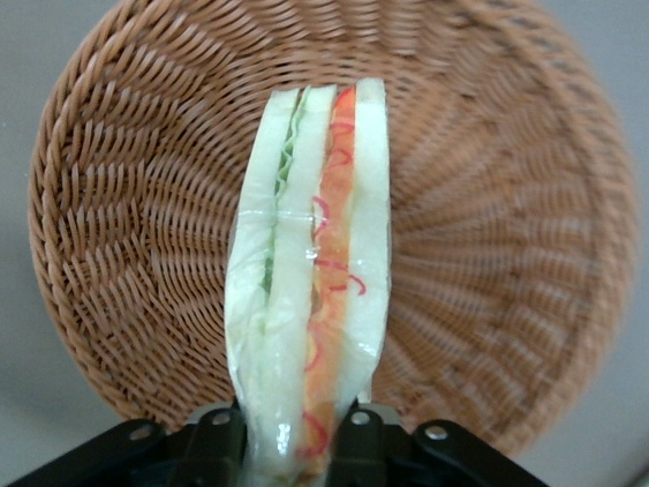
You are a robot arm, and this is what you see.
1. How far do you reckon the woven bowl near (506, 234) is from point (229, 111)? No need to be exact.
around 7 inches
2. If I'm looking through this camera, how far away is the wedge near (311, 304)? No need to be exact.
around 5 inches
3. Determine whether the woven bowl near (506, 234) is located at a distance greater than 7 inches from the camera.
yes
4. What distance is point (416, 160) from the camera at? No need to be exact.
around 9 inches
